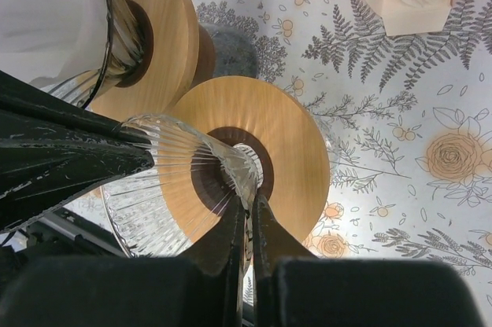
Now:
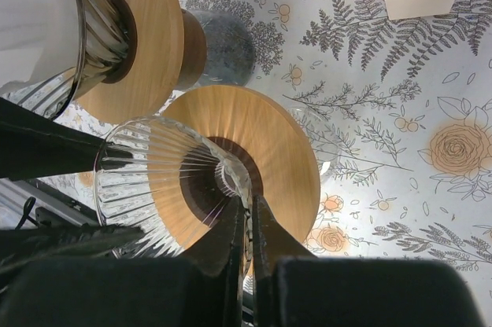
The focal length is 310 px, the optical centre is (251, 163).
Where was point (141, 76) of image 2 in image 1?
[155, 80]
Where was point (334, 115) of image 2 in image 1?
[334, 124]
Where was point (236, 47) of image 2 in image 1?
[240, 59]
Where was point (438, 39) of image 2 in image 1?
[433, 54]
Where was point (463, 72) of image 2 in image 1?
[456, 85]
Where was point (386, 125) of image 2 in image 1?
[385, 134]
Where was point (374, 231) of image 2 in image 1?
[373, 238]
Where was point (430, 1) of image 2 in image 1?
[424, 20]
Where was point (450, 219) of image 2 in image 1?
[447, 225]
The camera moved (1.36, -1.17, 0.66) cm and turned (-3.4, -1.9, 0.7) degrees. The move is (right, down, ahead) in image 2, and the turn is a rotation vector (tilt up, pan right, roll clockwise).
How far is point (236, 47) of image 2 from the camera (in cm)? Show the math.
Same point in image 1: (240, 59)
Lens distortion: small
With the camera's turn undone = (240, 59) rotated by (3.4, 1.9, -0.7) degrees = (249, 38)
Shift in x = 249 - 236 = 13 px
Pixels from centre = 249 - 251 = -2 px
Depth = (focal length · move right - pixels from centre · move ahead) / shift = (310 · 1.36 - (-2) · 0.66) / 13 = (421.6 - (-1.32)) / 13 = 422.92 / 13 = 32.5 cm
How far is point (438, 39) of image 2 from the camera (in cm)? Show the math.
Same point in image 1: (433, 54)
Lens distortion: small
With the camera's turn undone = (433, 54) rotated by (3.4, 1.9, -0.7) degrees = (450, 28)
Shift in x = 450 - 438 = 12 px
Pixels from centre = 450 - 251 = 199 px
Depth = (focal length · move right - pixels from centre · move ahead) / shift = (310 · 1.36 - 199 · 0.66) / 12 = (421.6 - 131.34) / 12 = 290.26 / 12 = 24.2 cm
